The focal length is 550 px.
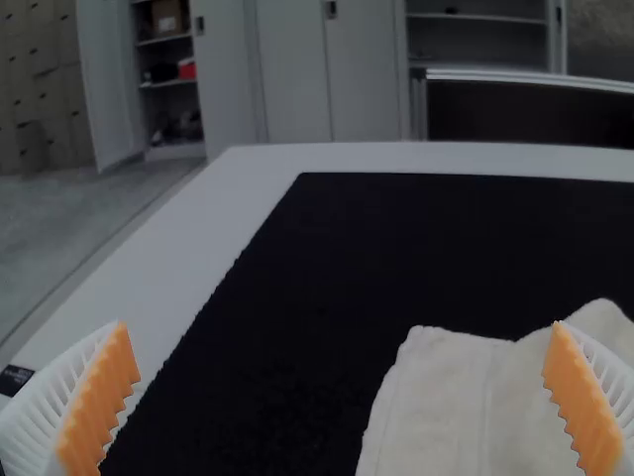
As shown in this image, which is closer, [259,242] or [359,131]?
[259,242]

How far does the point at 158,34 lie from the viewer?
11.863ft

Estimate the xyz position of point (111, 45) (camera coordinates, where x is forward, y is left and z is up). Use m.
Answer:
(3.391, 1.715, 1.482)

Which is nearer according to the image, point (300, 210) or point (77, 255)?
point (300, 210)

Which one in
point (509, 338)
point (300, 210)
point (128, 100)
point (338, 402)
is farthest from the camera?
point (128, 100)

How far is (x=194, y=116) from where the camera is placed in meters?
4.008

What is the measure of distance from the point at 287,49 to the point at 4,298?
240.7 centimetres

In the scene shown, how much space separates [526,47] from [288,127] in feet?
5.937

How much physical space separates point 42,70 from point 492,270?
4374 mm

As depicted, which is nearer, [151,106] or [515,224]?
[515,224]

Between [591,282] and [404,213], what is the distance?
0.282 m

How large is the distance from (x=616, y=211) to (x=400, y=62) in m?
2.814

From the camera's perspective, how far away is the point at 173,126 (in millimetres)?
4064

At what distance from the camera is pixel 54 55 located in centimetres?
358.7

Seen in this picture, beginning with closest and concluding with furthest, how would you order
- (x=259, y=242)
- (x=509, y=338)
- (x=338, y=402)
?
(x=338, y=402), (x=509, y=338), (x=259, y=242)

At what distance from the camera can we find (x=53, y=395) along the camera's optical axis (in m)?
0.090

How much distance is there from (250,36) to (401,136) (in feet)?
4.066

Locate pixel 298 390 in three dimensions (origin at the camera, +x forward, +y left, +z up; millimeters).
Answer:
(420, 37, -113)

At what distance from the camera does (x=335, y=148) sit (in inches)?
42.34

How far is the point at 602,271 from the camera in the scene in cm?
55.3

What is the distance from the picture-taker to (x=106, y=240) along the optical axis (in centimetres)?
261.4

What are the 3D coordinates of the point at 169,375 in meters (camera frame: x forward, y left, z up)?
(0.440, 0.152, -0.110)

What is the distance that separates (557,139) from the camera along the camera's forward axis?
1556 mm
